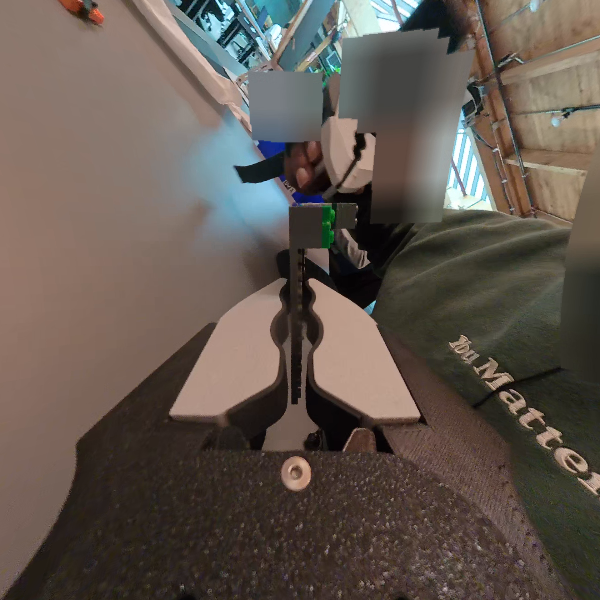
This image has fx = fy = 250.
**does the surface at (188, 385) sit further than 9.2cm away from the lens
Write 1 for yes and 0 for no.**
0

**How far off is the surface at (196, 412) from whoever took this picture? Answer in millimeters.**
Around 64mm.

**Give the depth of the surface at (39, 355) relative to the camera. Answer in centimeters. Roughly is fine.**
That's 11cm.

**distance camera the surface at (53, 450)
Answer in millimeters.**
It's roughly 97mm from the lens.

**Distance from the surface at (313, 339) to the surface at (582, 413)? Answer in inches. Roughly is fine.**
Straight line: 9in.

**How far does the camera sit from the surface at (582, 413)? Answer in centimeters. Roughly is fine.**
Depth: 18cm.

